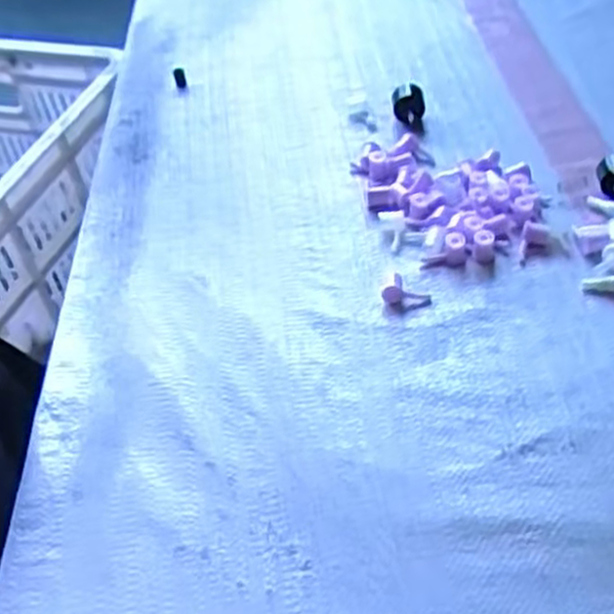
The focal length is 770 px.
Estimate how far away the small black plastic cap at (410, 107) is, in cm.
72.7
